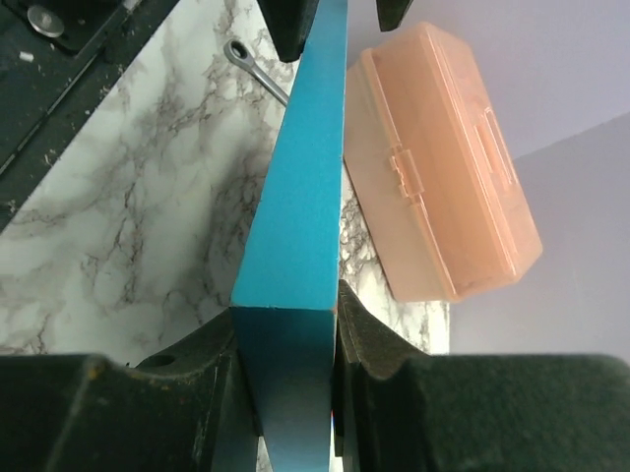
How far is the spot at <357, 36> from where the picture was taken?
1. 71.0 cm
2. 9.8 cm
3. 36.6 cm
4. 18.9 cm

1. 71.0 cm

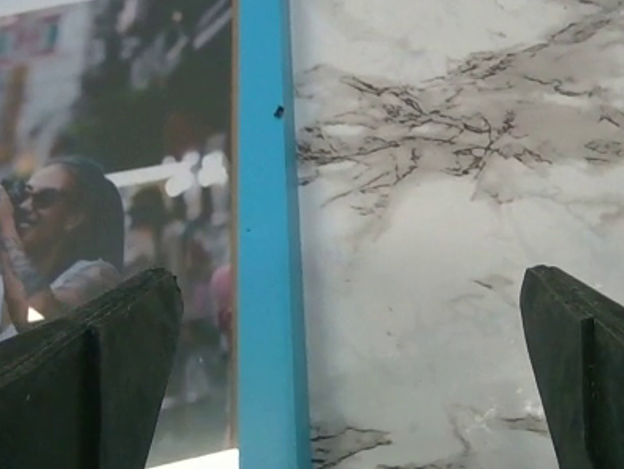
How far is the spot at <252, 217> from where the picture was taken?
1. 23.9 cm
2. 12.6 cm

1. 23.9 cm

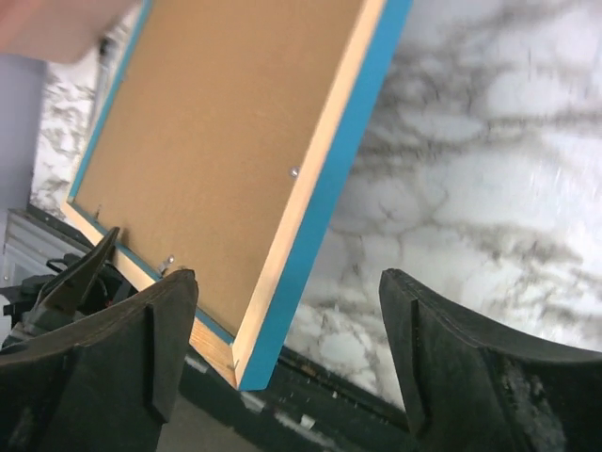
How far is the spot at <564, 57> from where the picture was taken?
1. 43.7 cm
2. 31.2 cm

2. 31.2 cm

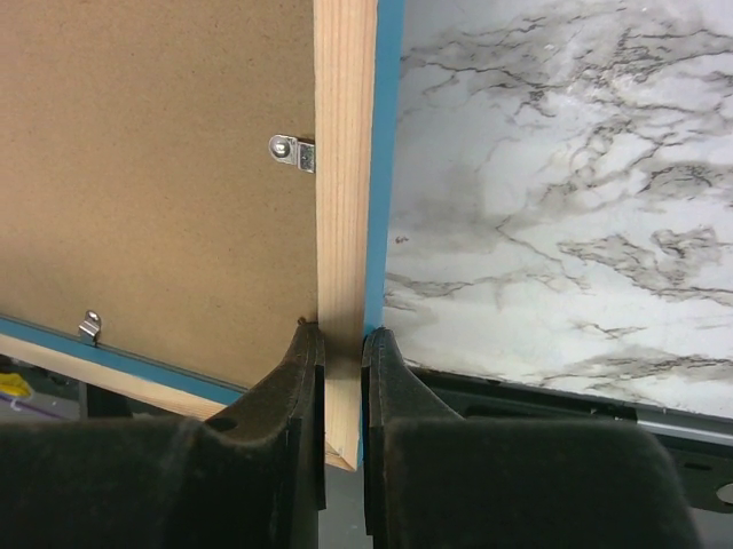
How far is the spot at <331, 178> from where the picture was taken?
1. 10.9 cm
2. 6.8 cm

1. 10.9 cm

